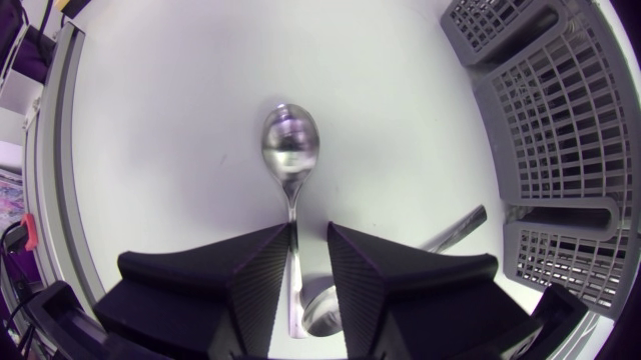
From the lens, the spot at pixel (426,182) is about 11.8cm away.
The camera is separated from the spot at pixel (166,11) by 12.9cm.
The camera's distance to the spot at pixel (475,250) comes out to 11.4cm.
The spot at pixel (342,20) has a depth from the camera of 12.7cm.
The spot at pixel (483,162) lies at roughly 12.0cm from the camera.
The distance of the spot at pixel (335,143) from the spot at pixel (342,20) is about 8.6cm.
